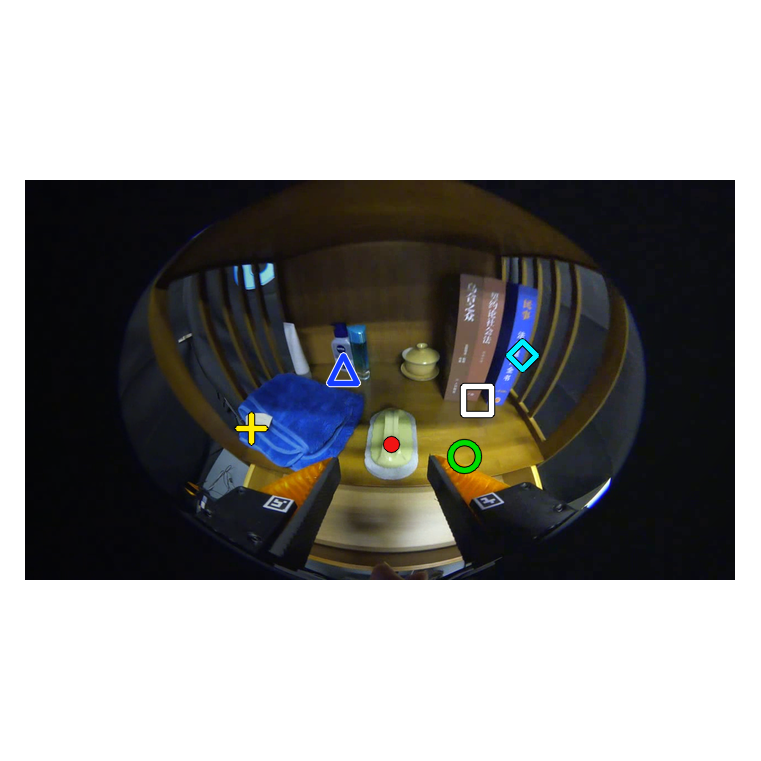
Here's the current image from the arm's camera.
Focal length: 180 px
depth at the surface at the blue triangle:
443 millimetres
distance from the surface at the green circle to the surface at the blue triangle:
348 millimetres
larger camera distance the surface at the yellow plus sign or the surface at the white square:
the surface at the white square
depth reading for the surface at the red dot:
212 millimetres
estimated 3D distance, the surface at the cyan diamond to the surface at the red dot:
266 millimetres
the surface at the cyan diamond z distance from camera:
237 millimetres
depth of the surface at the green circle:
238 millimetres
